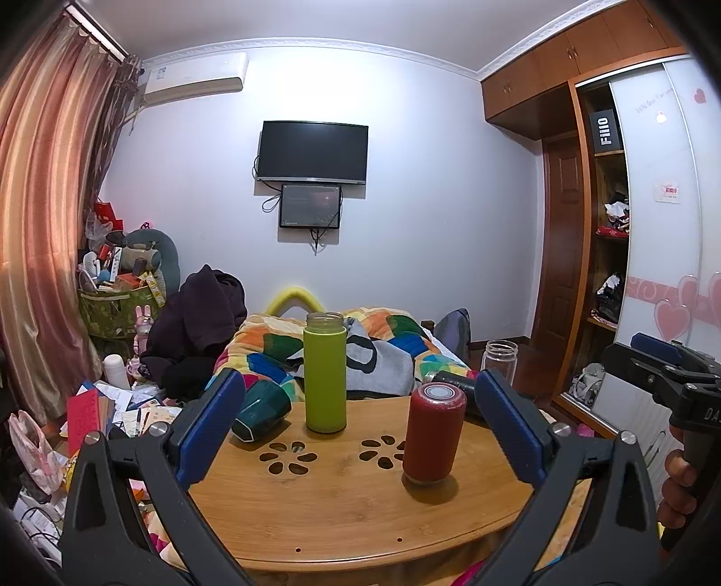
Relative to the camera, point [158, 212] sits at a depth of 1.56 m.
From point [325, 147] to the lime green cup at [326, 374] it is 1.72 m.
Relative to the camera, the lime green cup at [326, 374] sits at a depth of 0.37 m.
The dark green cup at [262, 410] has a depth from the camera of 0.35 m.
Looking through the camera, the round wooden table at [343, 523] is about 0.21 m away.
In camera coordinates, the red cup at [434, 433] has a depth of 0.25 m.
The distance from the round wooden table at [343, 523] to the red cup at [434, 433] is 0.14 m.
